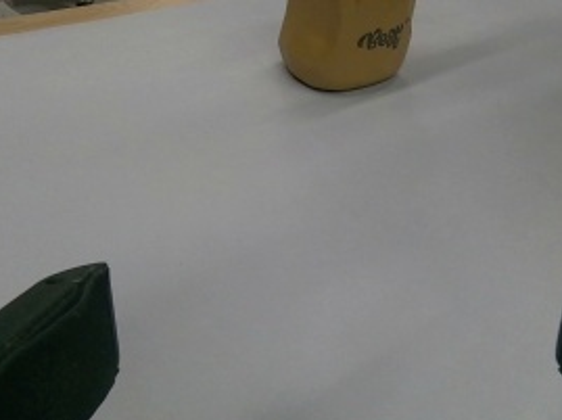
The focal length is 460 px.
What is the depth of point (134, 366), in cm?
15.1
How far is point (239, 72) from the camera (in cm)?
30.2
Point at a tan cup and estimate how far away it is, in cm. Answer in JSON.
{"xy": [345, 36], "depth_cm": 26.1}
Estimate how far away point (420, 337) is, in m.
0.165
